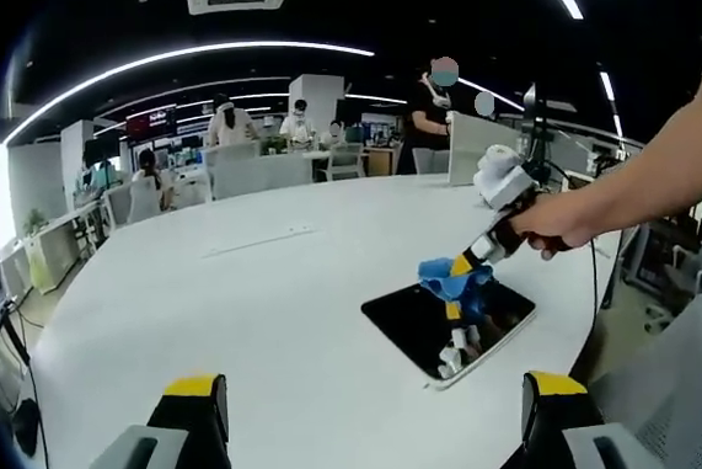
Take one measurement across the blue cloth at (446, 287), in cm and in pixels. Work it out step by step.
Real span ≈ 9.6 cm
Endpoints: (419, 283), (480, 293)
Apparent span = √((480 − 419)² + (293 − 283)²) = 62 px
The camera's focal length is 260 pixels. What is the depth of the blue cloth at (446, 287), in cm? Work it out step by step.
Depth = focal length × real span ÷ apparent span = 260 × 9.6 ÷ 62 = 40.3 cm
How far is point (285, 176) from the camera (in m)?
1.135
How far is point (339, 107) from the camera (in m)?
3.469
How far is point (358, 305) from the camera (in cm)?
36.7
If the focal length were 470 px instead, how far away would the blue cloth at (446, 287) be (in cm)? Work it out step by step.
Depth = focal length × real span ÷ apparent span = 470 × 9.6 ÷ 62 = 72.8 cm
